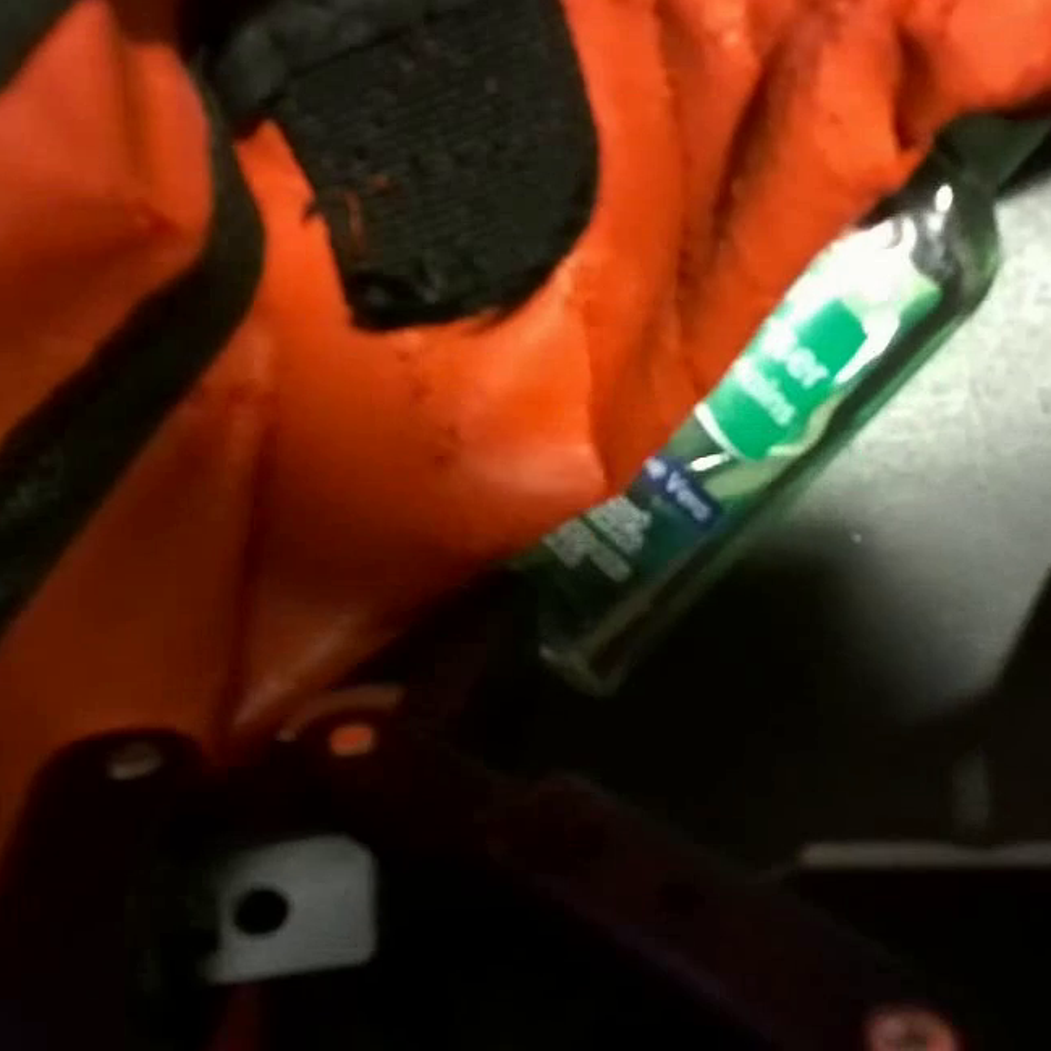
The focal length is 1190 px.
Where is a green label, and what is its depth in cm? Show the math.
Location: (763, 406)
Endpoints: (728, 450), (842, 303)
Size in the image = sqrt((842 - 728)**2 + (450 - 303)**2) = 186 px
Actual size ~ 2.2 cm
Depth = focal length * actual size / size in the image = 1190 * 2.2 / 186 = 14.1 cm
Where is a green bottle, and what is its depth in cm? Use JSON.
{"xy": [620, 568], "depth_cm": 15.1}
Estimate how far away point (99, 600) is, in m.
0.134
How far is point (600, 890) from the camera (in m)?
0.085
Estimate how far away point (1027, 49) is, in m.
0.104
